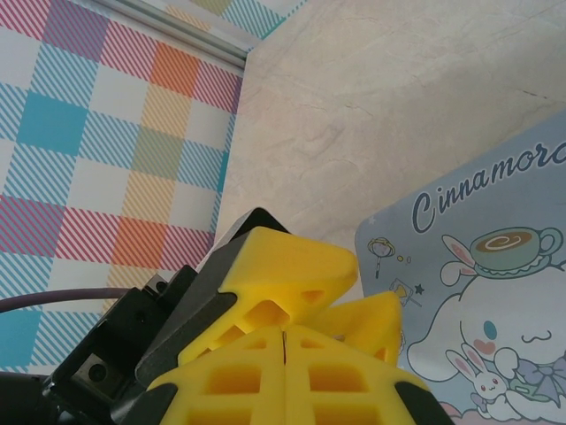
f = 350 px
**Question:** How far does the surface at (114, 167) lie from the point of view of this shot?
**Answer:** 625mm

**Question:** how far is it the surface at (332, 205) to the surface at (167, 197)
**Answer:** 402mm

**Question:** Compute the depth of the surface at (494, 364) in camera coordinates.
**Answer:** 153mm

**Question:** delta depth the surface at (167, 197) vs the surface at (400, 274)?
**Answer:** 471mm

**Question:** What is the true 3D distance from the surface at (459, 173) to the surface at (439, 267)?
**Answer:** 51mm

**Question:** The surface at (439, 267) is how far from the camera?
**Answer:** 184mm

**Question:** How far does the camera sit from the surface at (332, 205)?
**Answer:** 384mm

